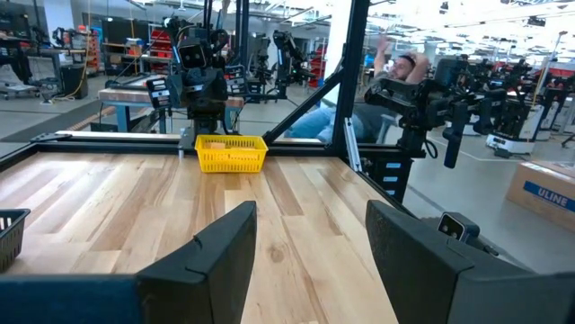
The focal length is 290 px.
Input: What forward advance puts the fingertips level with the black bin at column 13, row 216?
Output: 7.6 in more.
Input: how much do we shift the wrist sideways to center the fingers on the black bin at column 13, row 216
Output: Maybe 13.0 in left.
